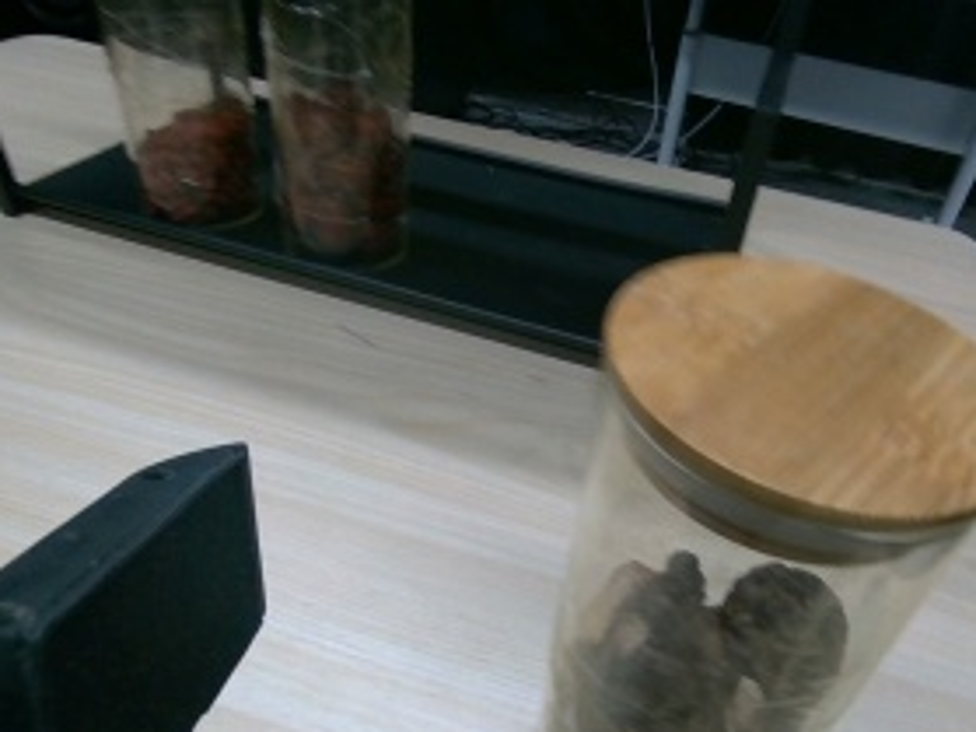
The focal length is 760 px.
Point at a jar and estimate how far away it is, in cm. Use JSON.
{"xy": [337, 43], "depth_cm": 32.8}
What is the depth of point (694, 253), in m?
0.457
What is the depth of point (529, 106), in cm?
246.5
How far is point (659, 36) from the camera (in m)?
2.258
